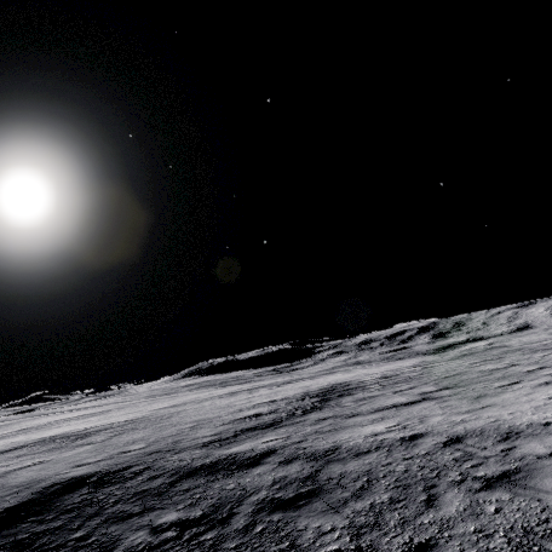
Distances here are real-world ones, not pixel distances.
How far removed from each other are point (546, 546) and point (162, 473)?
9.63 metres

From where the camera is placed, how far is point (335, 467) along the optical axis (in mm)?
8878

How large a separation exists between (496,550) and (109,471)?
38.2ft

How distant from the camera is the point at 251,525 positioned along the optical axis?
7404 millimetres

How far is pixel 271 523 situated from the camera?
730 centimetres

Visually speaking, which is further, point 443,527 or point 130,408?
point 130,408

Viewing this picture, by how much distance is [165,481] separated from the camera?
10661 millimetres

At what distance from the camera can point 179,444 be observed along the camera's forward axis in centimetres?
1448

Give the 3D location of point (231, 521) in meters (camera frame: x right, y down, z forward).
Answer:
(-0.90, 5.10, 7.77)

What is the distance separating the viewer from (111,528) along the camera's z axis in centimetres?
877

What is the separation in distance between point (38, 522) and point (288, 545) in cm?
765

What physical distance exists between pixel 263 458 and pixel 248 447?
1.54m

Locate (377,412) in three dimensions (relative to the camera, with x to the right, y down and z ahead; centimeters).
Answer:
(349, 478, 1306)

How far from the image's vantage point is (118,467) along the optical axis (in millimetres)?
12788

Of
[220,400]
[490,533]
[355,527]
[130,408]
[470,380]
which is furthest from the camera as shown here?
[130,408]

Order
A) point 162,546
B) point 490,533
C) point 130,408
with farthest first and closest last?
point 130,408
point 162,546
point 490,533

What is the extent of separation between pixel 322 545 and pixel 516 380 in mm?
10528

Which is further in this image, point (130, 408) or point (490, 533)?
point (130, 408)

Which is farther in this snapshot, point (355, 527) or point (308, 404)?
point (308, 404)

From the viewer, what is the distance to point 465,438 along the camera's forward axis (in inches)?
339

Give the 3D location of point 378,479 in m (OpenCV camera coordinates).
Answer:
(2.14, 4.31, 7.85)

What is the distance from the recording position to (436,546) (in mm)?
5525

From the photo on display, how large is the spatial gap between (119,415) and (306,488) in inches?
1157
